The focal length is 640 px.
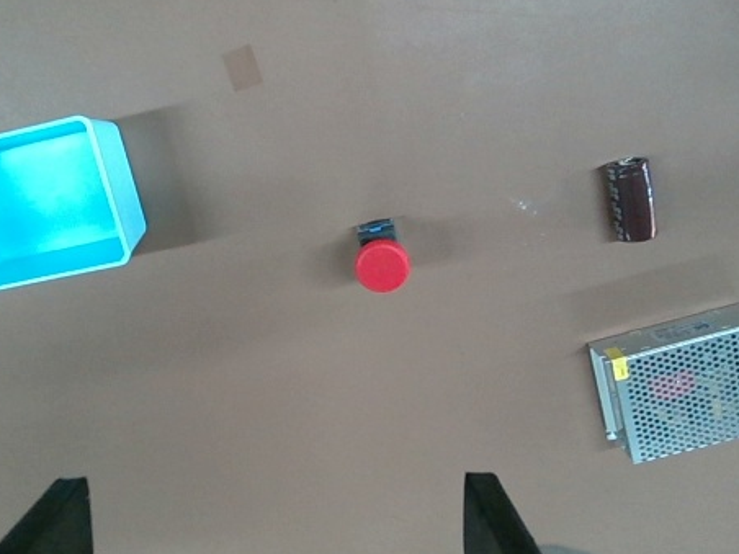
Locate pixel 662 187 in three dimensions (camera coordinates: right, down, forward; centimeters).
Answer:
(23.1, -7.2, 51.6)

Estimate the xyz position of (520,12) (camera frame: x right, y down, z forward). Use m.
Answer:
(0.111, -0.196, 0.469)

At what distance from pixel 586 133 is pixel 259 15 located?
0.266 metres

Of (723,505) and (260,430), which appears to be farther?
(723,505)

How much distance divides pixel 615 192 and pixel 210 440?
40.3cm

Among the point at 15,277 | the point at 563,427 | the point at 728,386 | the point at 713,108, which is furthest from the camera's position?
the point at 563,427

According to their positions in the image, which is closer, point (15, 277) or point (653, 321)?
point (15, 277)

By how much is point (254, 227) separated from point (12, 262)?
7.89 inches

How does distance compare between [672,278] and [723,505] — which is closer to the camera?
[672,278]

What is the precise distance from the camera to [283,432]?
0.570 metres

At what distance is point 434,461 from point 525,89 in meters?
0.332

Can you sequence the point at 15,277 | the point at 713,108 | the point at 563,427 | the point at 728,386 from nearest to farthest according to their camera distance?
1. the point at 15,277
2. the point at 713,108
3. the point at 728,386
4. the point at 563,427

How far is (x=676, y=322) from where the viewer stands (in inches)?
21.57

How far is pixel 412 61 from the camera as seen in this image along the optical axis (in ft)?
1.562

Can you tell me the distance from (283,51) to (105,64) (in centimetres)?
13.8

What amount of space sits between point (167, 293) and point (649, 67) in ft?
1.379

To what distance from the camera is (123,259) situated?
442 mm

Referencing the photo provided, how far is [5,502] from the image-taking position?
58.2 centimetres

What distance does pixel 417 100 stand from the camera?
0.485m

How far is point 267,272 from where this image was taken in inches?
20.59

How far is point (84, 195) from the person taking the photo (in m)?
0.497

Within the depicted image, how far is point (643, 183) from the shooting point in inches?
19.48

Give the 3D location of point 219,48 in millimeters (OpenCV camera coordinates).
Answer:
(-114, -174, 466)
